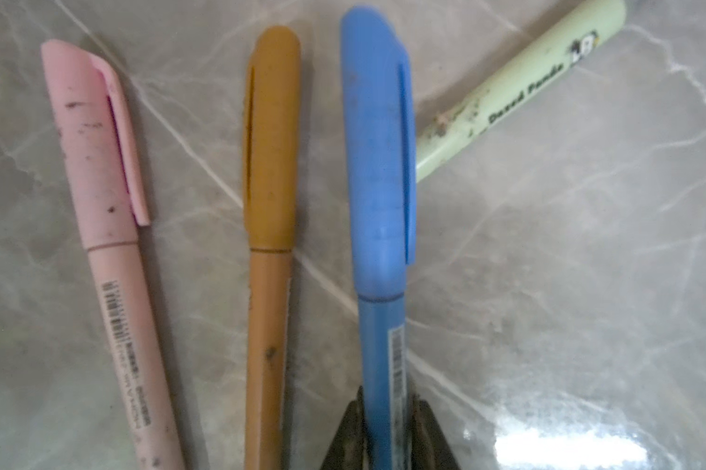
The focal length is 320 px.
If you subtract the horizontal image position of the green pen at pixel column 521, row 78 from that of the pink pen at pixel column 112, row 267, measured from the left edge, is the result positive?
no

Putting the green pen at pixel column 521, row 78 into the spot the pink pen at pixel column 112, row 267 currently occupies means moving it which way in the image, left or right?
left

